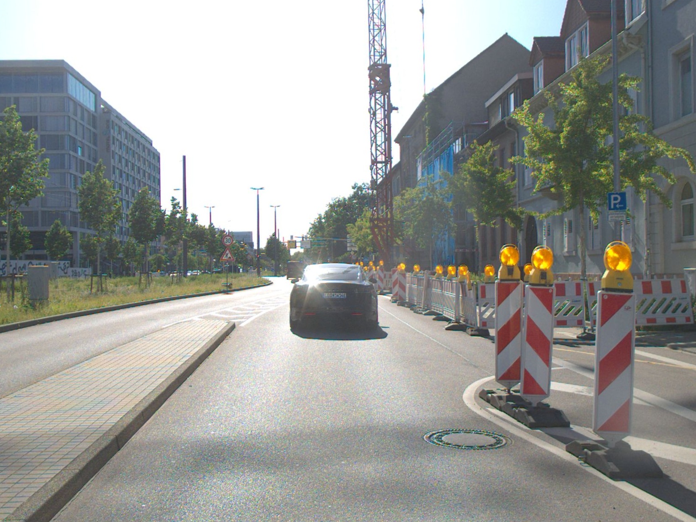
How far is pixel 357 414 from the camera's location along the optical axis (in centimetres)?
735

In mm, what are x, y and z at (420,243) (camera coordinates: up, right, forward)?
(981, 4373, 44756)

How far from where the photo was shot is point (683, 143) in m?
22.4

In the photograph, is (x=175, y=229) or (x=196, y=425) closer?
(x=196, y=425)

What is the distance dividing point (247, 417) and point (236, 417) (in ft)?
0.37

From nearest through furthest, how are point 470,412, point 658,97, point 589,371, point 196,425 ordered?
point 196,425 → point 470,412 → point 589,371 → point 658,97

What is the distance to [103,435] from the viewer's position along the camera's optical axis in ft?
19.6

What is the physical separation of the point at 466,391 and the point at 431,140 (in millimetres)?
54666

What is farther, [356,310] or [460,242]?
[460,242]

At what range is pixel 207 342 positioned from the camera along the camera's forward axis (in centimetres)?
1253

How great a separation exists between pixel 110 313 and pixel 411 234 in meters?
26.1

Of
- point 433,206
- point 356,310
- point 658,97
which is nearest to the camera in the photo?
point 356,310

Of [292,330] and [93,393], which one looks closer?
[93,393]

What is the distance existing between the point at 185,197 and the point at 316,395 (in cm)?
5091

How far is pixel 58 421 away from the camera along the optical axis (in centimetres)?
632

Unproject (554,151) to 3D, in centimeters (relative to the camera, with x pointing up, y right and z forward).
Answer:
(273, 538, 1953)

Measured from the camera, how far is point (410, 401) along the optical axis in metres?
8.06

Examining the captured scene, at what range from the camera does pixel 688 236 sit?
2287 centimetres

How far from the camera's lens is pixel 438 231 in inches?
1737

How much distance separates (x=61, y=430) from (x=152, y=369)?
3.42m

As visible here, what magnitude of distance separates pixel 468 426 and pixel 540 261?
1182 inches

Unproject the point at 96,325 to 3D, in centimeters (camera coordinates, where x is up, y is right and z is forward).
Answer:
(-143, -585, 1705)

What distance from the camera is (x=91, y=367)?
9683 mm
